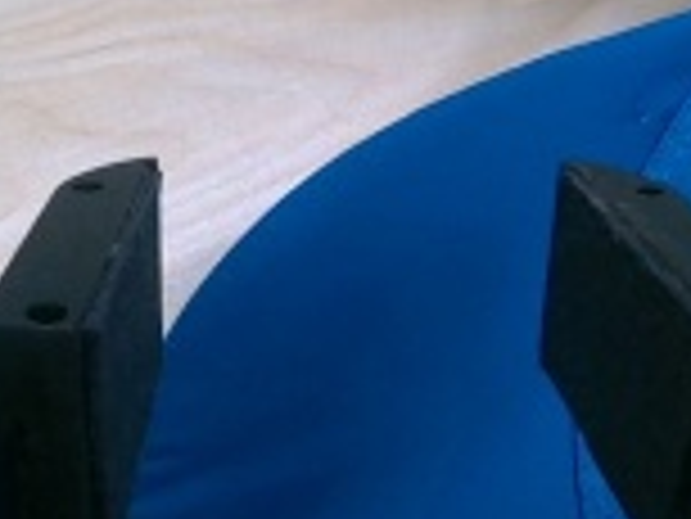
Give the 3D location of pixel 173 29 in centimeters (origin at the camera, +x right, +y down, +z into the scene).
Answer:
(-3.4, -4.6, 19.1)

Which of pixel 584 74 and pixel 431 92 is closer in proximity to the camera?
pixel 584 74

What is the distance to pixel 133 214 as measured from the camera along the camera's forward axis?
3.78 inches

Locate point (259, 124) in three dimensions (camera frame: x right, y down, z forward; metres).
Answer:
(-0.016, -0.025, 0.182)

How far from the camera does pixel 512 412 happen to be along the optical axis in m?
0.14

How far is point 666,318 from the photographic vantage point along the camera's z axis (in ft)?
0.27

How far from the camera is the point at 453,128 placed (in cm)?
12.6

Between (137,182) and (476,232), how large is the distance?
47 mm

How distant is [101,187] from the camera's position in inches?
4.02

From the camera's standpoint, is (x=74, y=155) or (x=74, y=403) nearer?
(x=74, y=403)

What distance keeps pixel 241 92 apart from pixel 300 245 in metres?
0.07

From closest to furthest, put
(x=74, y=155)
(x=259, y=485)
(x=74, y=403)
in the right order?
(x=74, y=403)
(x=259, y=485)
(x=74, y=155)

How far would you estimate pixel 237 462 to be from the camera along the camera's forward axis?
0.12 meters

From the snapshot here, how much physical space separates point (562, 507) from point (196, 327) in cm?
6.4

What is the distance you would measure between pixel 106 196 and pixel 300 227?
0.085 ft

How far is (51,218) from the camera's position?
3.71 inches

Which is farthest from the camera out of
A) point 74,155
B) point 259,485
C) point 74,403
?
point 74,155

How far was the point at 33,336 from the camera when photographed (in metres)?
0.08

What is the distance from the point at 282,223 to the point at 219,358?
1.8cm

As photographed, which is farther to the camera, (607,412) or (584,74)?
(584,74)

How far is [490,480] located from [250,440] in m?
0.04

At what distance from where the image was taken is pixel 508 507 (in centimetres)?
13.6

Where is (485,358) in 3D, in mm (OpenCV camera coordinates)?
(18, 13, 131)
